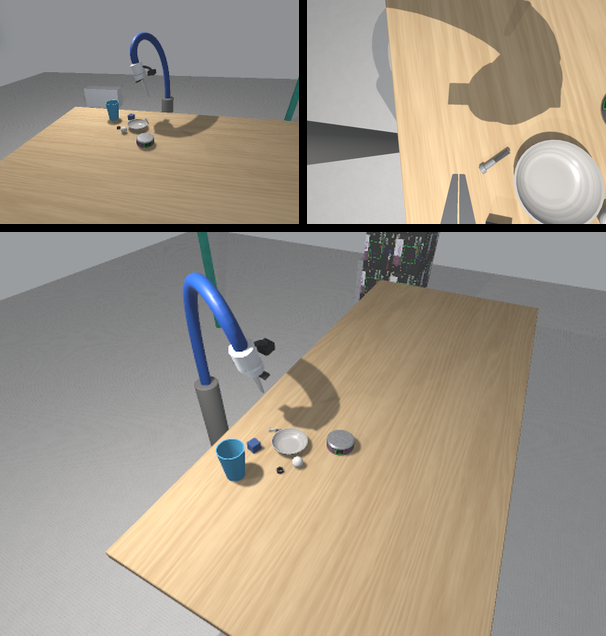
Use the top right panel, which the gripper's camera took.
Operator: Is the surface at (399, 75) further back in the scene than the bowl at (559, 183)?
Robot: Yep
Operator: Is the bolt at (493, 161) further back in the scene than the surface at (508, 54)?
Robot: Nope
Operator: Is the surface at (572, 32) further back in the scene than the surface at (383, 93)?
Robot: Nope
